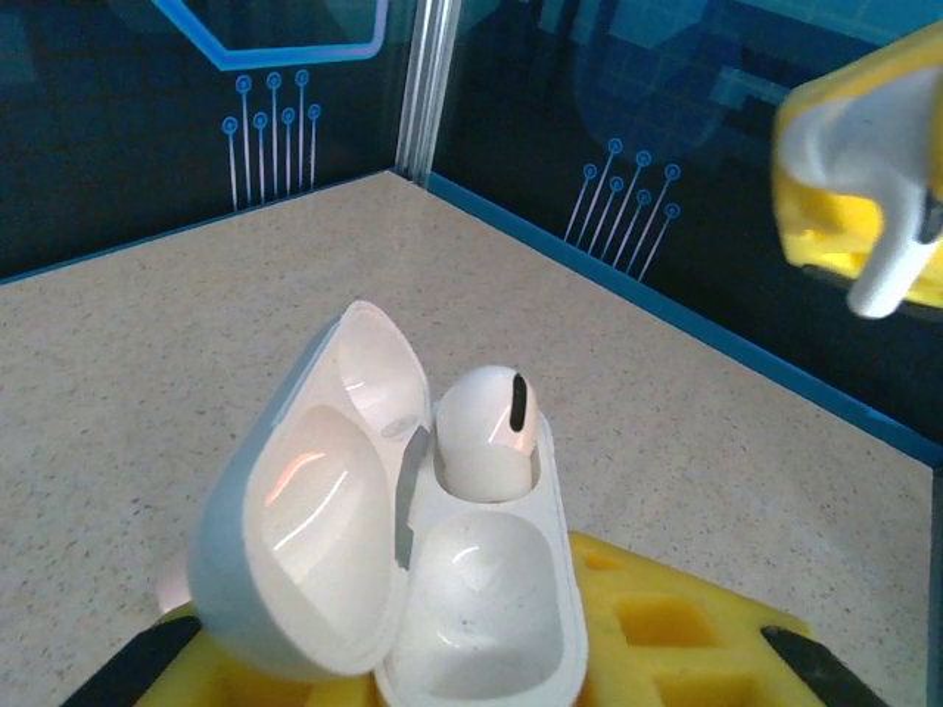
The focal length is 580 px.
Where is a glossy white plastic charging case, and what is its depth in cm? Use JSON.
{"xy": [335, 566], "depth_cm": 5.6}
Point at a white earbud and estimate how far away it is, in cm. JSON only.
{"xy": [486, 419], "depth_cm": 8.0}
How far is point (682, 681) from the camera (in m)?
0.06
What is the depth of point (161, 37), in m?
0.49
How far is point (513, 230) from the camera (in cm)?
76.8
